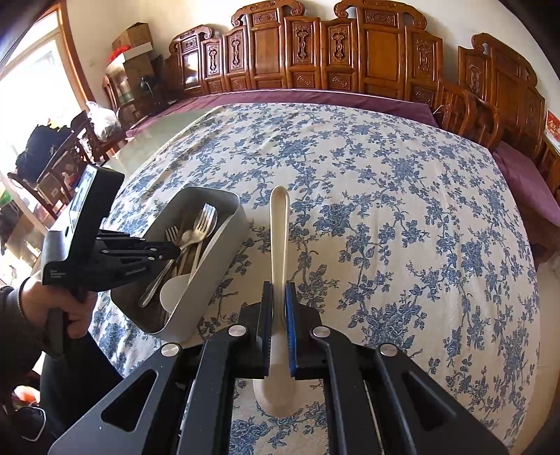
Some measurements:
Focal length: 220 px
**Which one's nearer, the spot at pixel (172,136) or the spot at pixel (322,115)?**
The spot at pixel (322,115).

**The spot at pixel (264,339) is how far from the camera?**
Around 0.078m.

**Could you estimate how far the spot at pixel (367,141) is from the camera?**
Around 0.421m.

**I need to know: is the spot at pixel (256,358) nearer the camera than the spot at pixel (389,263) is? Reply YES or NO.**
YES.

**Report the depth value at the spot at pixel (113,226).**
Around 0.378m.

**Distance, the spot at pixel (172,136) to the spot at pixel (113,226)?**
Around 0.399m.

